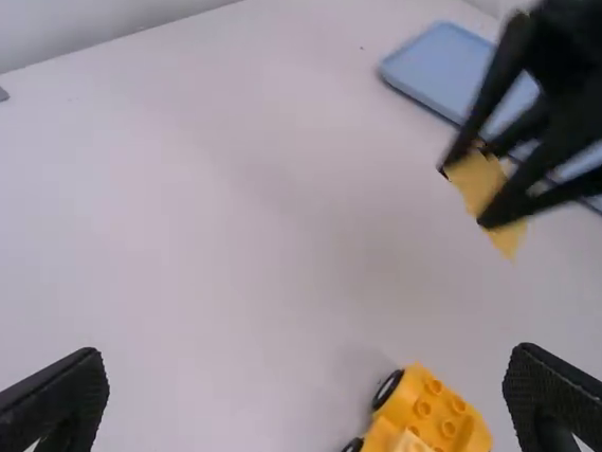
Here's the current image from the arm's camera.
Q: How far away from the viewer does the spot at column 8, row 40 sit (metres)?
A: I'd say 0.350 m.
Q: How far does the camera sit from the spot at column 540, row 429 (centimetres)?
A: 8.2 cm, roughly.
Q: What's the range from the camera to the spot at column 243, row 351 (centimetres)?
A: I'd say 24.6 cm.
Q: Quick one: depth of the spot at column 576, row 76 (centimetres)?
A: The spot at column 576, row 76 sits about 18.5 cm away.
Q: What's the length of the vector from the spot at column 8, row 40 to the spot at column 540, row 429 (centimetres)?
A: approx 44.7 cm
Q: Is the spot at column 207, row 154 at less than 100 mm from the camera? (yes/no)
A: No.
